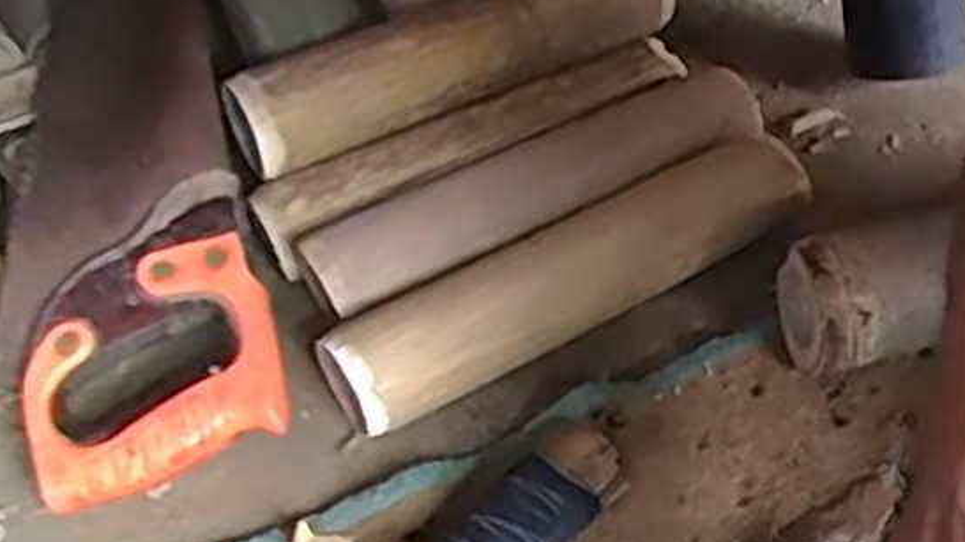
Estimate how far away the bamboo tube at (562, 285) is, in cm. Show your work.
Edges: (332, 394), (799, 161)
Actual span: about 27.1 cm
Apparent span = sqrt((799 - 332)^2 + (394 - 161)^2) = 522 px
Focal length: about 1170 px
Depth = focal length * actual span / apparent span = 1170 * 27.1 / 522 = 60.7 cm
